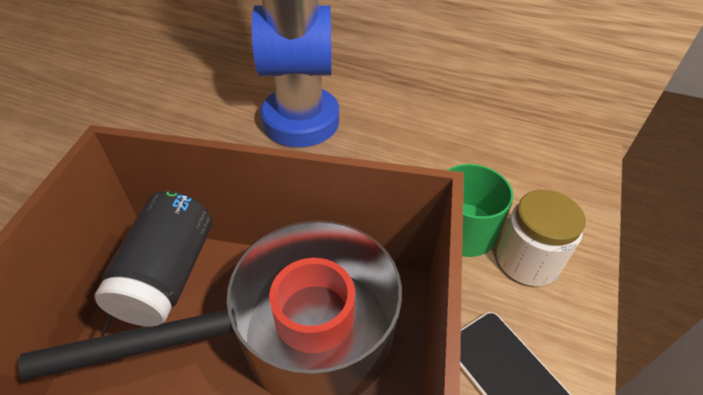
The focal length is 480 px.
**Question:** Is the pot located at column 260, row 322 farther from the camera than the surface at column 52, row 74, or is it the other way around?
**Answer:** the surface at column 52, row 74

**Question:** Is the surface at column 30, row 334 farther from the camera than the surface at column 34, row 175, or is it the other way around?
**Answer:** the surface at column 34, row 175

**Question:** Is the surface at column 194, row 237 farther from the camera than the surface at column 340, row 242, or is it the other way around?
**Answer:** the surface at column 340, row 242

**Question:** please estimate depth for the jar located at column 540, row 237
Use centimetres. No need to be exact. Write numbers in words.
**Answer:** fifty-two centimetres

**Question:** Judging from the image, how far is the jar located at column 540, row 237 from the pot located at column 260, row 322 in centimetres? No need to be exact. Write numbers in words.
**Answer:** thirty-three centimetres

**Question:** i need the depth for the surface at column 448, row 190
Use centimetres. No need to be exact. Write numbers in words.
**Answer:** forty-eight centimetres

